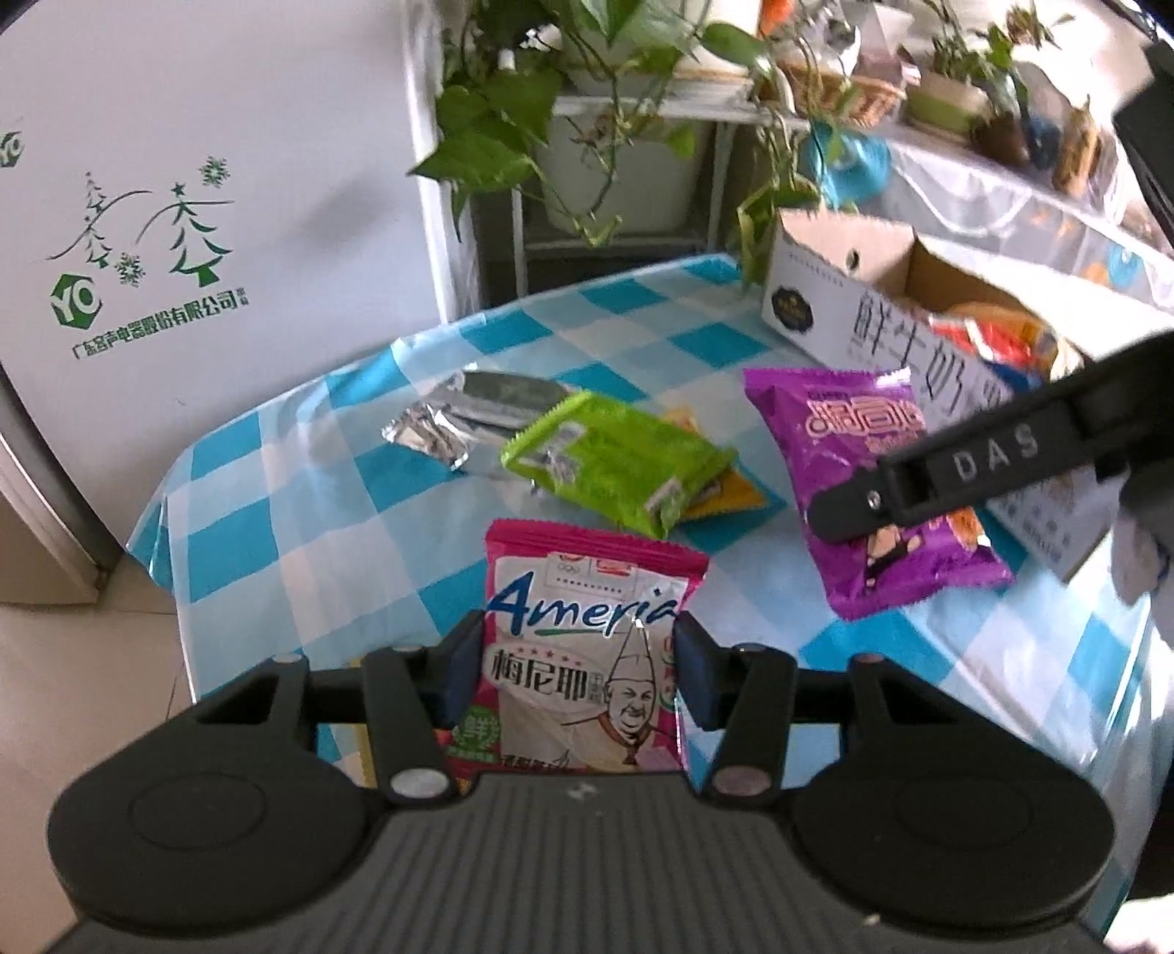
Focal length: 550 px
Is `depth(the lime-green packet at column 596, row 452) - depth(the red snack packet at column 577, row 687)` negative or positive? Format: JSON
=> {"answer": "positive"}
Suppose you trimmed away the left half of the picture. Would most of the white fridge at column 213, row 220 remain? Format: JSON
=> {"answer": "no"}
